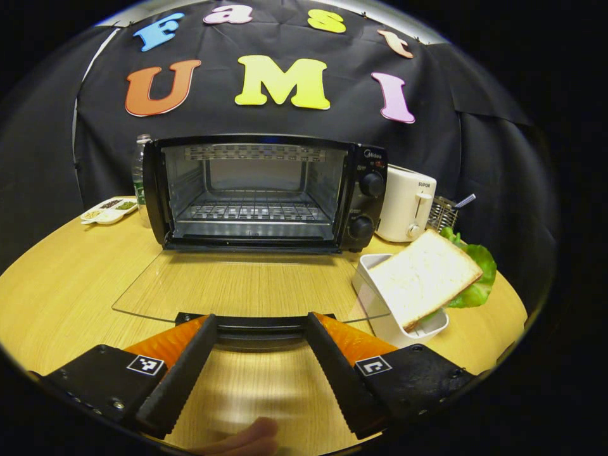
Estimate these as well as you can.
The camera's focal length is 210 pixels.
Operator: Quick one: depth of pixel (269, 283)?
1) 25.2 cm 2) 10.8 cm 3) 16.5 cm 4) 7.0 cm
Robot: 1
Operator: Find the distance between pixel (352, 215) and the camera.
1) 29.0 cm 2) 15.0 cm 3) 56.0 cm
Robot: 1
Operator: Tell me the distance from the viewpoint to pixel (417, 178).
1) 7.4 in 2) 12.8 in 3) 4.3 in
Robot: 2
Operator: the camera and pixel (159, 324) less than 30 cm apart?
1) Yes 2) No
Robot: 1
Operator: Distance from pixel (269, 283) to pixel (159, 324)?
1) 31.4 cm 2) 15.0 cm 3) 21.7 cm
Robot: 2
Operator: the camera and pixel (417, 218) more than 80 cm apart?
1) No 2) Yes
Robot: 1
